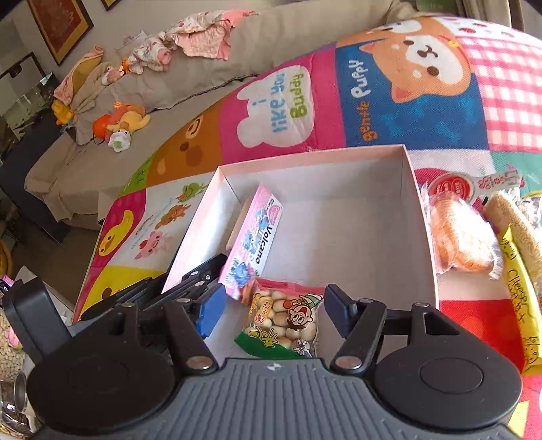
The spot at pixel (428, 134) and the spot at pixel (235, 162) differ in depth, and the closer of them is the spot at pixel (428, 134).
The distance from the camera to the spot at pixel (456, 171) is nine inches.
Checking the spot at pixel (233, 47) against the spot at pixel (196, 74), the farther from the camera turns out to be the spot at pixel (196, 74).
The photo places the spot at pixel (80, 232) at a depth of fifty-nine inches.
The distance from the camera to the spot at pixel (88, 145) comes out to fifty-two inches.
In the real scene, the spot at pixel (233, 47) and the spot at pixel (88, 145) are separated by forty-nine inches, point to point.
